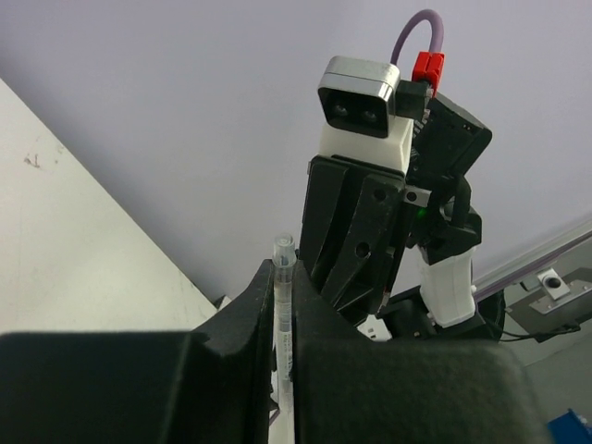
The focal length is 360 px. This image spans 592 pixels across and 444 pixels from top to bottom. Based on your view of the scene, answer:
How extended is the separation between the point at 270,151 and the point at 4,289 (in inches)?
18.67

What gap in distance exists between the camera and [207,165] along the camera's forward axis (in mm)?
740

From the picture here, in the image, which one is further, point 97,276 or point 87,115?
point 87,115

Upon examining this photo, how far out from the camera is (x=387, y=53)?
646 mm

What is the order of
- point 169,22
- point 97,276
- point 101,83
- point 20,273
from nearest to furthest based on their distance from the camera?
point 20,273 < point 97,276 < point 169,22 < point 101,83

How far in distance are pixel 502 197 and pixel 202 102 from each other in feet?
2.05

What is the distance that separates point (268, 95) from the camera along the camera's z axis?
2.243ft

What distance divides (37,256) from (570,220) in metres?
0.95

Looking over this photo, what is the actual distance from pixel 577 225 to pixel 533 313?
20.4 centimetres

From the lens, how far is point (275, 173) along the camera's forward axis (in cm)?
74.1

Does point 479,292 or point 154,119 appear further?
point 479,292

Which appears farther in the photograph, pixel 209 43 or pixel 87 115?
pixel 87 115

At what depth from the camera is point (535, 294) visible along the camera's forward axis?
0.83m

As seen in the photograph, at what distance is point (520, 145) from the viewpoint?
2.231 ft

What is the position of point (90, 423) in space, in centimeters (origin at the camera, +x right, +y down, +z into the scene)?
(-1.9, 1.8, 3.2)

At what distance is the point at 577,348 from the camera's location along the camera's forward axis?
2540 mm

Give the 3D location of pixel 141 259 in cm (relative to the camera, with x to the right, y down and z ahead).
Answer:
(-30.6, 6.6, 68.3)

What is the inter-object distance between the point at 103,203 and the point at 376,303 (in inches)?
24.22

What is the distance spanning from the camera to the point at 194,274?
83.4 cm

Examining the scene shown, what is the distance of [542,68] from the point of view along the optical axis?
2.064 feet

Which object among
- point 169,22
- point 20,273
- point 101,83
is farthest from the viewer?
point 101,83

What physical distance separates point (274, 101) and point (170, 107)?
204 mm

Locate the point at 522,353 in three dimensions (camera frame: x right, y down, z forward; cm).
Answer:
(162.2, 94.9, 262.5)
